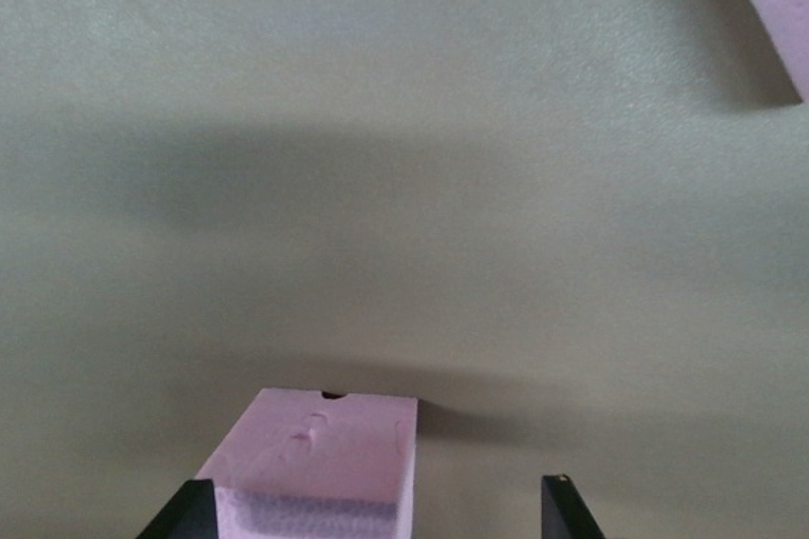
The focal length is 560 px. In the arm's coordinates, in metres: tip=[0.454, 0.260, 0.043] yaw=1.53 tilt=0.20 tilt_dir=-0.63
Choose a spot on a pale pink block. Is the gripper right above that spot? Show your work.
Pale pink block: at (309, 472)
Spot straight below the gripper: (379, 483)
Error right in the picture ≈ -0.022 m
Error up in the picture ≈ 0.002 m
Picture right, in the arm's axes = (cos(yaw), sin(yaw)) = (cos(1.53), sin(1.53)) = (0.041, 0.999)
Picture up, in the arm's axes = (-sin(yaw), cos(yaw)) = (-0.999, 0.041)
Move = error right × picture right + error up × picture up = -0.022 × (0.041, 0.999) + 0.002 × (-0.999, 0.041) = (-0.003, -0.022) m
Goal = tip + move = (0.454, 0.260) + (-0.003, -0.022) = (0.451, 0.238) m
Distance to move = √((-0.003)² + (-0.022)²) = 0.022 m
Lined up (within 0.02 m)? 0.022 ≥ 0.02, so no
